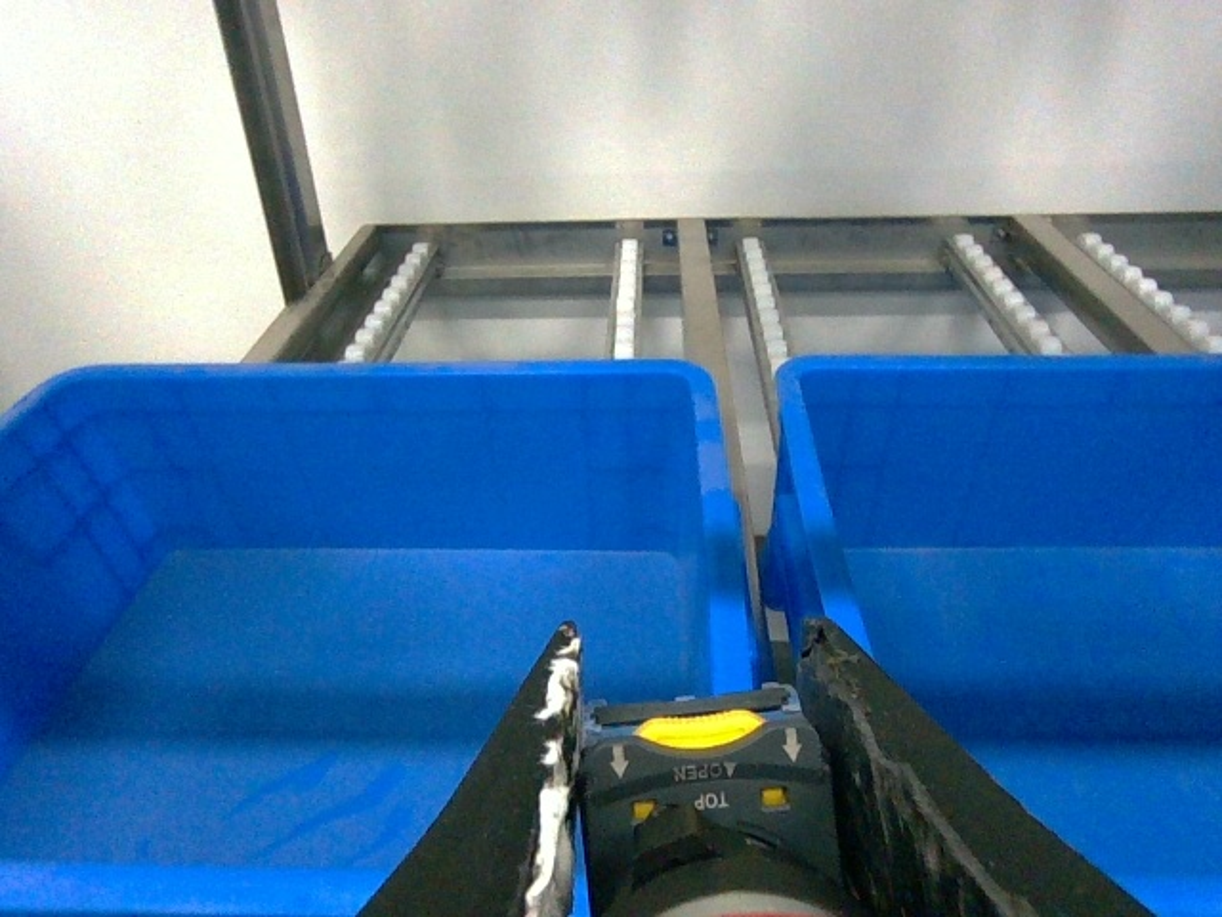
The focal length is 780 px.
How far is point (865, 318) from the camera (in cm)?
111.5
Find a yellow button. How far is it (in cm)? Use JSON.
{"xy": [715, 730], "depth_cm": 8.6}
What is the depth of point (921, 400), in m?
0.48
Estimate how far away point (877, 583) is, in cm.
54.0
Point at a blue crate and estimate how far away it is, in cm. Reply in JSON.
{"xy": [287, 581], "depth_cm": 54.4}
